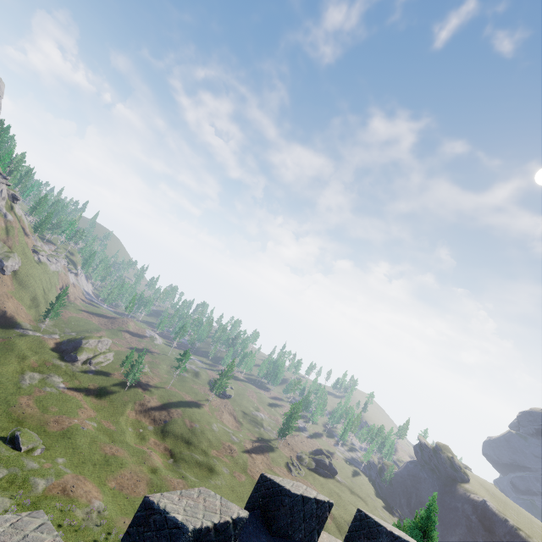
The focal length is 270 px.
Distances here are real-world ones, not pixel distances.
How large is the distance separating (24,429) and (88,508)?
1591 centimetres

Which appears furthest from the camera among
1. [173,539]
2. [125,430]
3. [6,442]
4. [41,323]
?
[41,323]

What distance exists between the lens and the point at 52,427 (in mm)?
43938

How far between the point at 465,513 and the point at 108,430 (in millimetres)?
90681

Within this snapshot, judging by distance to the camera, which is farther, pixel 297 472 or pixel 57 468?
pixel 297 472

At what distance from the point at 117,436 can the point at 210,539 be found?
6087cm

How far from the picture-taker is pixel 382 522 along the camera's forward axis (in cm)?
689

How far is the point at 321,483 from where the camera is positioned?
70.7m

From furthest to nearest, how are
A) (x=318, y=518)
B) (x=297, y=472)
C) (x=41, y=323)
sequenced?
(x=41, y=323)
(x=297, y=472)
(x=318, y=518)

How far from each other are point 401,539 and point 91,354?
81.9m

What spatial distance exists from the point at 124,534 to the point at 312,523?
404 centimetres

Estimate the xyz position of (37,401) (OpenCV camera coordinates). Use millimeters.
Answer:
(-40921, 22949, 47531)

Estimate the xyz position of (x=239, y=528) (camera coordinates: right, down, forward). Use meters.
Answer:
(-0.55, 4.48, 4.71)

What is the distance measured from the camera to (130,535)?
14.8 ft

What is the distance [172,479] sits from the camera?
46.2 m

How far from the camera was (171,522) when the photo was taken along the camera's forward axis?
415 centimetres

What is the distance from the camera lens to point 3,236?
75.8m

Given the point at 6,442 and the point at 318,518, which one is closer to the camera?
the point at 318,518

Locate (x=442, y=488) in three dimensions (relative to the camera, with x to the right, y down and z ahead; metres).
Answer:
(49.87, 63.17, 78.81)

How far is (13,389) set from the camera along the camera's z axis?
4734 centimetres

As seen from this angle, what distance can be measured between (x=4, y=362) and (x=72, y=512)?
3915 centimetres

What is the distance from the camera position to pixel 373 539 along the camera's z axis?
658 cm

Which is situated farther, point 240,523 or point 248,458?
point 248,458
